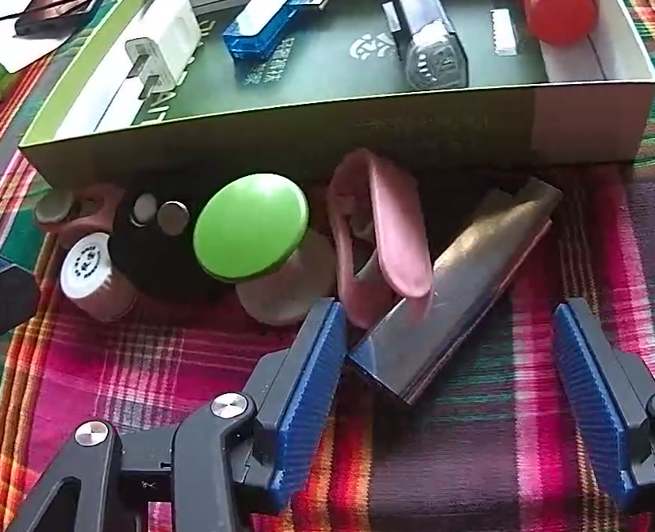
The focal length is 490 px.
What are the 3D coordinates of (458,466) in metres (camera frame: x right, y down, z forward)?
(0.030, 0.051, 0.112)

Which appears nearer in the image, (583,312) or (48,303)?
(583,312)

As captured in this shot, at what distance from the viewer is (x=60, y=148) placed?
0.562 ft

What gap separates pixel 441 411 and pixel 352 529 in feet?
0.13

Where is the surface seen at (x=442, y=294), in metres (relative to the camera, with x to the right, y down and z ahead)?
(0.030, 0.008, 0.125)

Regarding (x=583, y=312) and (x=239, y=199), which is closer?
(x=583, y=312)

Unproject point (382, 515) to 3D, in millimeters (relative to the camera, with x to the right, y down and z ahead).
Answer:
(10, 63, 111)

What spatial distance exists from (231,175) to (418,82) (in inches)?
2.92

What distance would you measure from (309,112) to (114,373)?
109mm

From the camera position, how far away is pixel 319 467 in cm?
12.2

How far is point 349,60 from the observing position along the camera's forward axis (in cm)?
19.4

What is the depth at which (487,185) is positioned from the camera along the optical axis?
0.14m

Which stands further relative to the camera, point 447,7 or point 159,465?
point 447,7

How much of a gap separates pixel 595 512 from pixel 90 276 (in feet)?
0.54

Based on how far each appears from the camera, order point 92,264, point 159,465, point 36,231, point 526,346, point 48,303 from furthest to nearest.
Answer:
point 36,231
point 48,303
point 92,264
point 526,346
point 159,465

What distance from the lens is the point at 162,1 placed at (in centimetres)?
21.0

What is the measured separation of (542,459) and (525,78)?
13.5 centimetres

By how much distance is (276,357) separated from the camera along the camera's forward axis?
0.10 meters

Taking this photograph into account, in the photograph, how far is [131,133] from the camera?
0.515 ft

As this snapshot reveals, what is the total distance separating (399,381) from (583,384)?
0.04m

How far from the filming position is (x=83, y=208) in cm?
17.2

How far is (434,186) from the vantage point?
0.15 metres

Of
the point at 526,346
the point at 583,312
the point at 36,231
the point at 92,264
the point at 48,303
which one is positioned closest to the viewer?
the point at 583,312
